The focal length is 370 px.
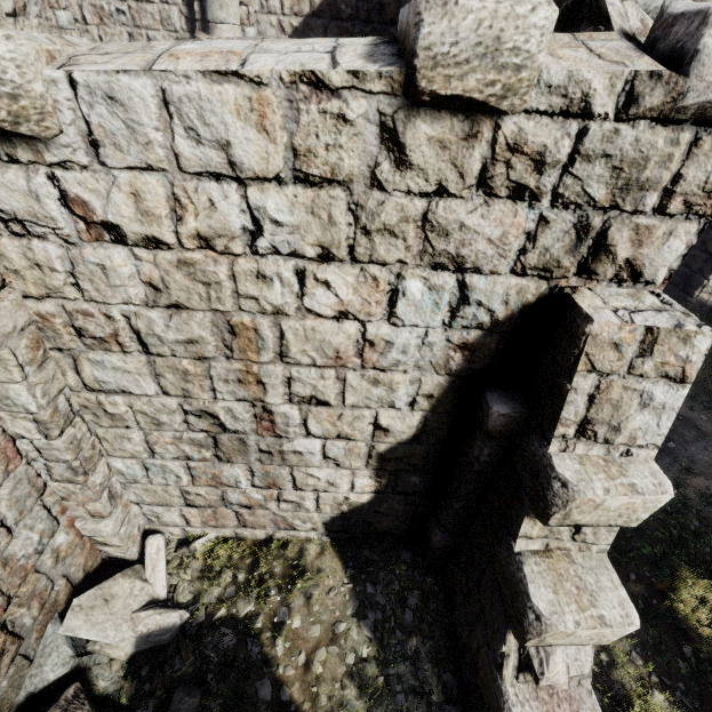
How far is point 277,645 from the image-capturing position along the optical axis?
13.6 feet

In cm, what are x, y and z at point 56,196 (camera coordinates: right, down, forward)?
(-185, -99, 226)

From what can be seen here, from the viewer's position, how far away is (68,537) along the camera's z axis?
3.87m

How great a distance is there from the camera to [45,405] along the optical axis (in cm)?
299

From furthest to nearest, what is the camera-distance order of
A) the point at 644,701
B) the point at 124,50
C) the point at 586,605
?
the point at 644,701 → the point at 586,605 → the point at 124,50

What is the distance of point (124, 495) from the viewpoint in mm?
4270

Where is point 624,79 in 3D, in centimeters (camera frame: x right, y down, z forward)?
(138, -142, 189)

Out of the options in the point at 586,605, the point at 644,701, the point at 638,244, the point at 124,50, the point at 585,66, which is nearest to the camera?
the point at 585,66

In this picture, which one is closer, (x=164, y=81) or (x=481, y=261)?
(x=164, y=81)

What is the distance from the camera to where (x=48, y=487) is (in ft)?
11.7

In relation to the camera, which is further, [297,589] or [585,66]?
[297,589]

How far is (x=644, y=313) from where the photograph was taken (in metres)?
2.37

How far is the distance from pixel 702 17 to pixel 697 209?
3.25ft

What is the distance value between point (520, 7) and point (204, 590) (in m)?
5.97

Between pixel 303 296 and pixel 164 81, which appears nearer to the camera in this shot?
pixel 164 81

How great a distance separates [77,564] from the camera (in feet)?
13.3

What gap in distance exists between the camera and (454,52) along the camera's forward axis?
1766 millimetres

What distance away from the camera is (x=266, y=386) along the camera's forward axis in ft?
10.6

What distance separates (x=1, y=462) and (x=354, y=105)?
3811mm

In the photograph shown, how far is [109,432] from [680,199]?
4.96 meters

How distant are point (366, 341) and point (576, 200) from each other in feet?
5.48

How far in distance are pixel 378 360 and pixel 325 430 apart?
1.01 metres

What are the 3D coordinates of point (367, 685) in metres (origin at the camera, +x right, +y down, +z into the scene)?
(0.12, 3.58, 3.96)
